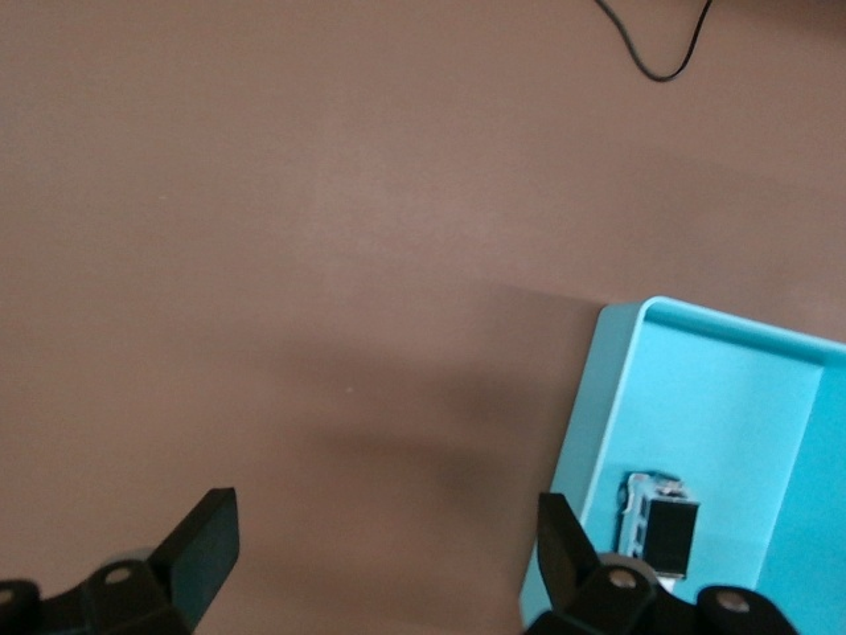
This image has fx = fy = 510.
How far does the camera sit from the turquoise bin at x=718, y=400?
roughly 18.9 in

teleop check: sideways distance from claw to the turquoise bin?
11.4 in to the right

